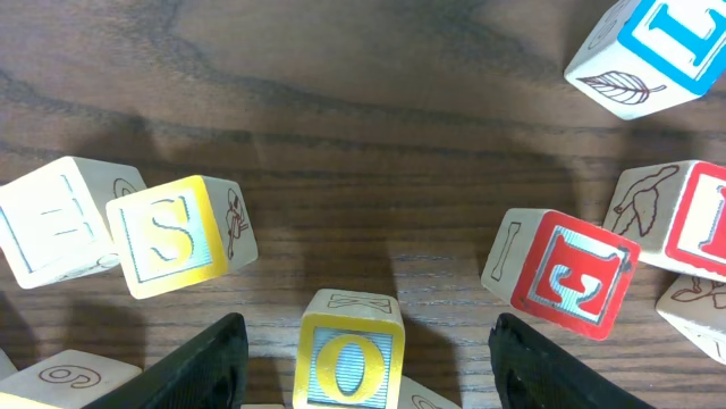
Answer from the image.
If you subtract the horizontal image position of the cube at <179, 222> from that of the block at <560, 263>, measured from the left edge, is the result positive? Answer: Yes.
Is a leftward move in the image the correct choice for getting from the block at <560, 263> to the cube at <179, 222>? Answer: Yes.
